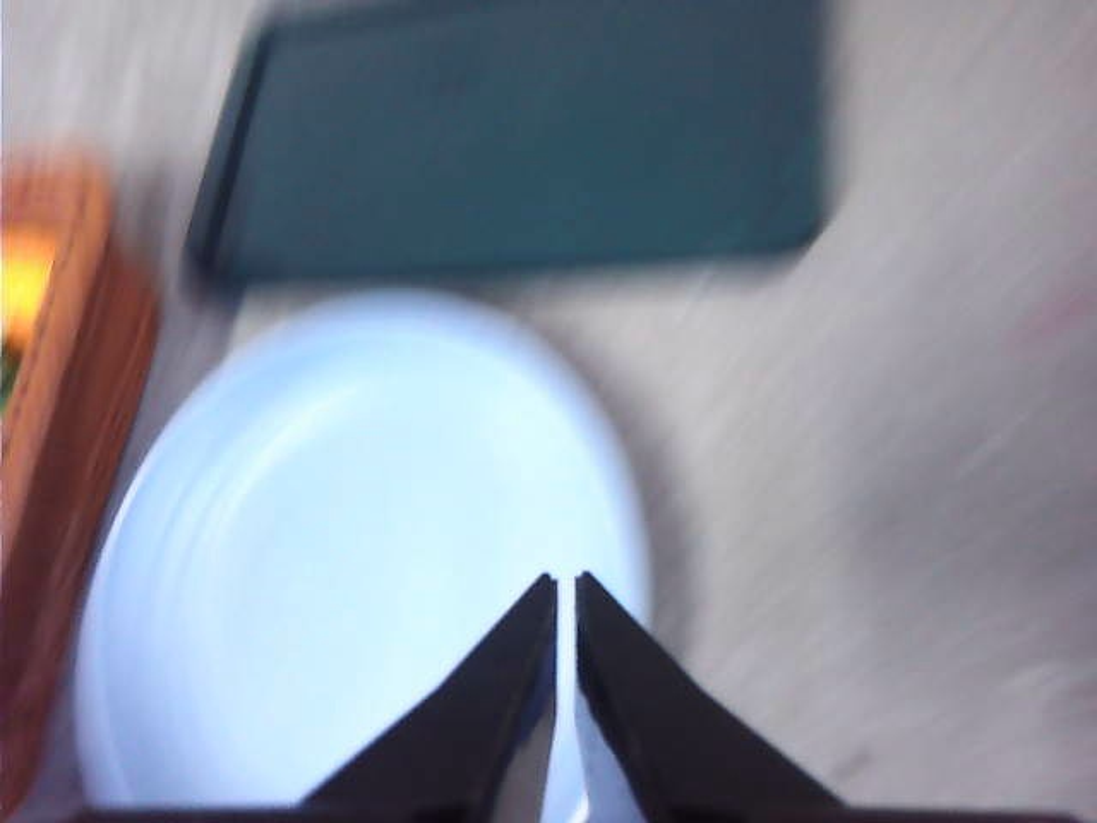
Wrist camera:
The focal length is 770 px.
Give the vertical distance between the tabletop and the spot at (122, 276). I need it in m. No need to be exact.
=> 0.04
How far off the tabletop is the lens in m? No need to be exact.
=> 0.23
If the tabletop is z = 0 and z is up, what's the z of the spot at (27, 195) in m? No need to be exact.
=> 0.06
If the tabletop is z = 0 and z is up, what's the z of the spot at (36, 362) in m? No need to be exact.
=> 0.06
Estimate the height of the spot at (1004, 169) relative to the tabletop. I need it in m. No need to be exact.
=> 0.00
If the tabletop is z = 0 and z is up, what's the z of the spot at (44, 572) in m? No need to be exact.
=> 0.03
